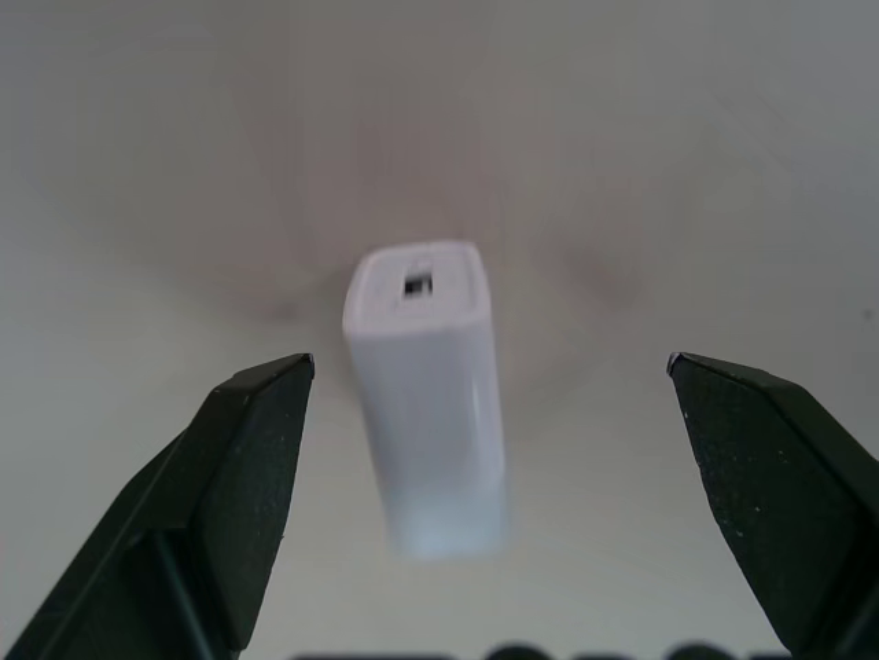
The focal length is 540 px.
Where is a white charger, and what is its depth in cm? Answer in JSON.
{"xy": [416, 322], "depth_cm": 9.3}
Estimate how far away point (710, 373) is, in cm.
9.0
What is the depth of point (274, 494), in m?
0.081
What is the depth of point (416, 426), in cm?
10.0
